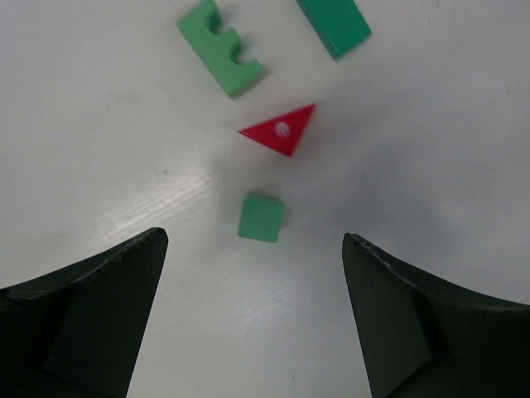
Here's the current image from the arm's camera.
(1) In 3D, how far are the fingertips from the G-marked green cube at <262, 213>? Round it. Reply in plain English.
Solution: The distance from the fingertips to the G-marked green cube at <262, 213> is 3 in.
